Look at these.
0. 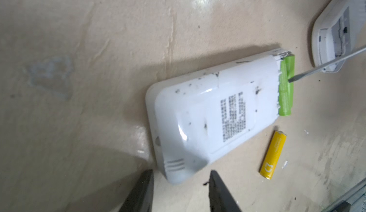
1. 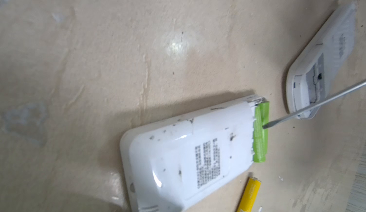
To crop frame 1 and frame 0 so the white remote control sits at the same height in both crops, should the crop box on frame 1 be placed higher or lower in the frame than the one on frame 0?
lower

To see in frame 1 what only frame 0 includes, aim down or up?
down

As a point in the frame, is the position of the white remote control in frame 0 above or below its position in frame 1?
above

